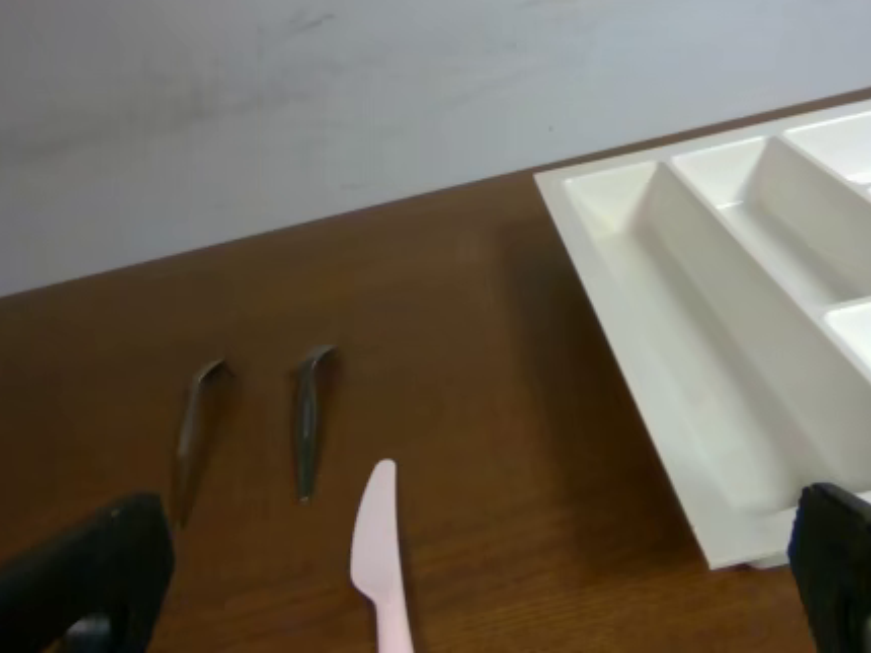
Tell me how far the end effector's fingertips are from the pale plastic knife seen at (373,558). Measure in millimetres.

~219 millimetres.

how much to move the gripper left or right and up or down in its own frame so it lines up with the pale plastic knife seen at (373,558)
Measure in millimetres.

50 millimetres left and 162 millimetres down.

